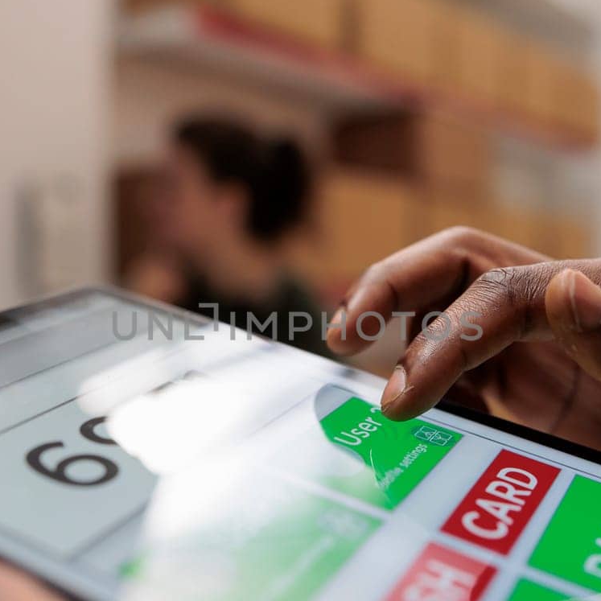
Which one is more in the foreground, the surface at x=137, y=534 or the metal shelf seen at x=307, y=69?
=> the surface at x=137, y=534
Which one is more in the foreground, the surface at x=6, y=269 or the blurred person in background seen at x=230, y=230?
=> the surface at x=6, y=269
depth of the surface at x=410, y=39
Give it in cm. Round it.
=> ~274 cm
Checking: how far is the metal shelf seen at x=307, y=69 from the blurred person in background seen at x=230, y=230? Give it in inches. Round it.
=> ~20 in
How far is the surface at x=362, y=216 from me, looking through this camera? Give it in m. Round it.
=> ~2.57 m
